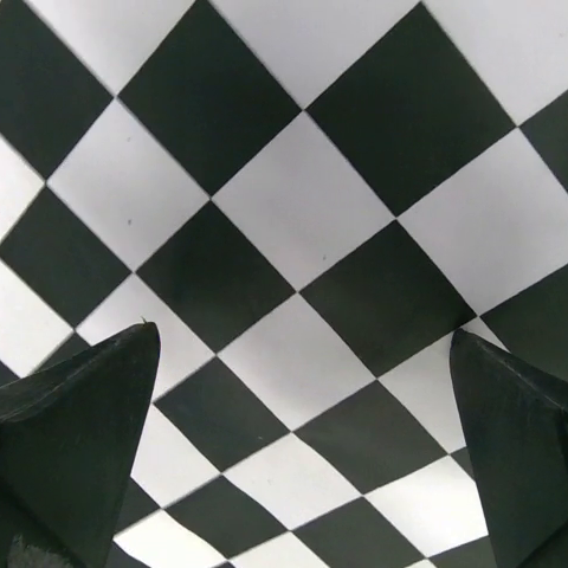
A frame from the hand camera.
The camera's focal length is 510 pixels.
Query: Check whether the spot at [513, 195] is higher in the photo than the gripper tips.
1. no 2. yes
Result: 2
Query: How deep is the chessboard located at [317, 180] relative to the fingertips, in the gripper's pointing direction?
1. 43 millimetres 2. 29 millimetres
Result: 2
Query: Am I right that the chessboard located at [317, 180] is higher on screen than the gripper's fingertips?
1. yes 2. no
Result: 1
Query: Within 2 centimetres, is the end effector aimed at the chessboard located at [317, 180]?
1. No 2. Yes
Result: 1
